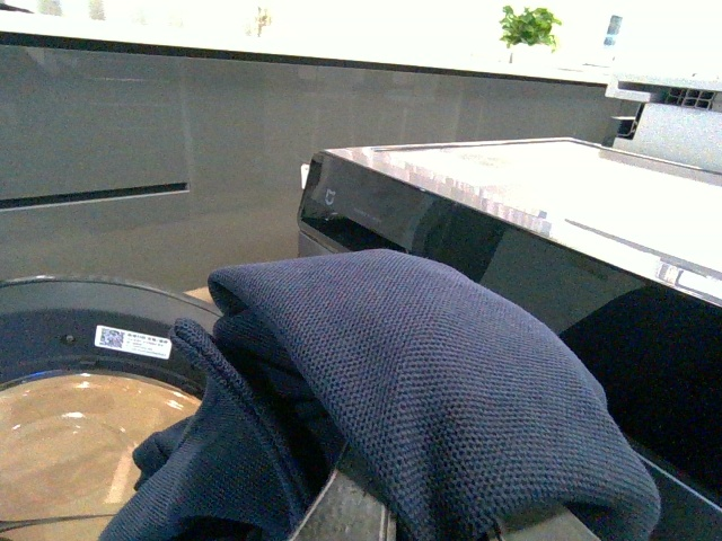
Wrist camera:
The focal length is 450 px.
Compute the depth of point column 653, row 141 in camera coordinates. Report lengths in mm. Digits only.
698
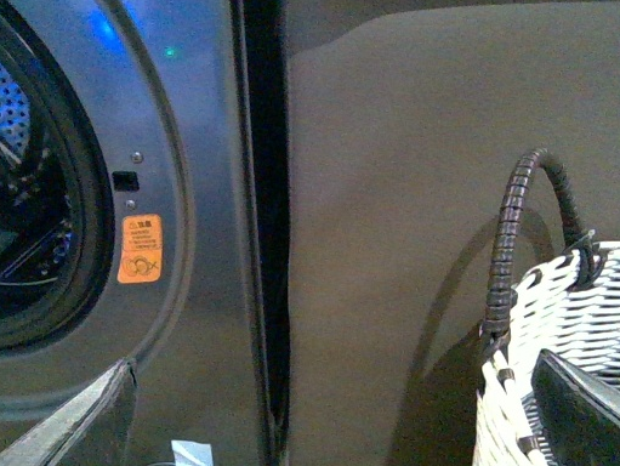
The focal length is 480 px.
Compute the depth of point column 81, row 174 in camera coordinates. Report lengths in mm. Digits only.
354
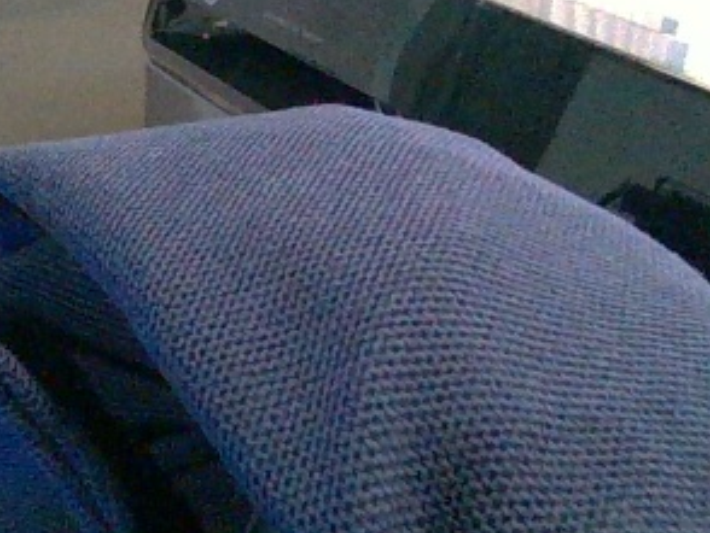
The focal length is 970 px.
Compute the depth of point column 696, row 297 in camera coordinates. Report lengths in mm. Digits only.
90
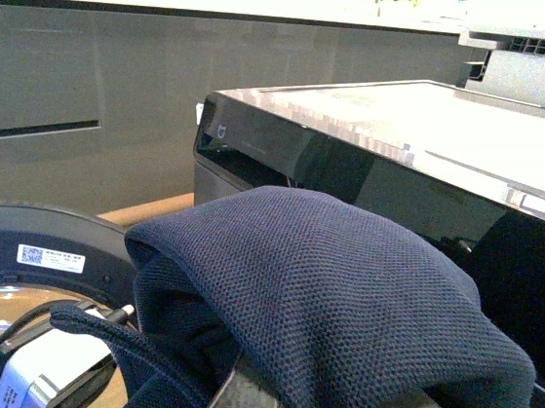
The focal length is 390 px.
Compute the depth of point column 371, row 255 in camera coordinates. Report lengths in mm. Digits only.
80
